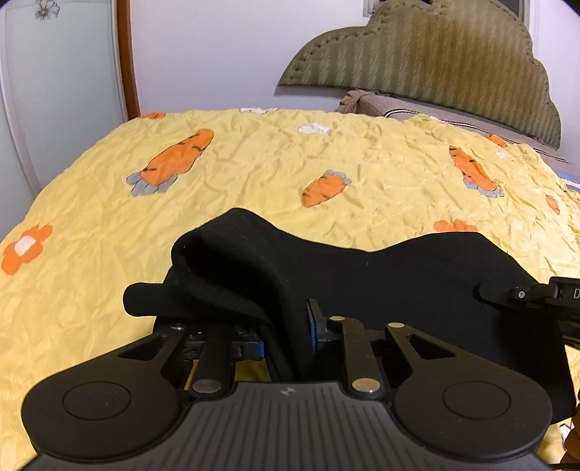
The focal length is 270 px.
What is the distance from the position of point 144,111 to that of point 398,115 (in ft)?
3.95

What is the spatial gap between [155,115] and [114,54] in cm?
74.0

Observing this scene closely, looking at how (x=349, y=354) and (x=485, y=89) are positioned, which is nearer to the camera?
(x=349, y=354)

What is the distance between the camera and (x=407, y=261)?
228mm

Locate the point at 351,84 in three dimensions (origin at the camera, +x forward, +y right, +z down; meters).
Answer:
(1.095, 0.299, -0.729)

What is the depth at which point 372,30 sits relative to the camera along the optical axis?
0.91 m

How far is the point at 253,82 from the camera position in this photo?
43.84 inches

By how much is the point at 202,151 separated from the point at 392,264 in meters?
0.36

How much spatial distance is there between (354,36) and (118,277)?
1271 mm

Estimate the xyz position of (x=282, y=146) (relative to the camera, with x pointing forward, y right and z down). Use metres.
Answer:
(0.457, -0.009, -0.165)

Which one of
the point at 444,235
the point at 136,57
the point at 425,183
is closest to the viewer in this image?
the point at 444,235

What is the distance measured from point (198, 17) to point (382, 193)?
3.938 ft

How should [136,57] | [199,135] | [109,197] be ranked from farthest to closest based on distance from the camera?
[136,57], [199,135], [109,197]

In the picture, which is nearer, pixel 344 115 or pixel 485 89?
pixel 344 115

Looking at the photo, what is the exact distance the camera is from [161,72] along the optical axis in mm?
1031

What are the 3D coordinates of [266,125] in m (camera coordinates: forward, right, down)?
(0.536, -0.044, -0.242)

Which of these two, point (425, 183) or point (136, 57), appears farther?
point (136, 57)

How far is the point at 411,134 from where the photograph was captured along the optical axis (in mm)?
571

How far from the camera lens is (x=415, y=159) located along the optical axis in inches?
18.08

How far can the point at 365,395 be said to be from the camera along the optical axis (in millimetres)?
56

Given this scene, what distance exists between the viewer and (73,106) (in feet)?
2.29

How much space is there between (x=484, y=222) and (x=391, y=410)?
0.39 meters

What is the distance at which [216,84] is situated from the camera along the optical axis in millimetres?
1109
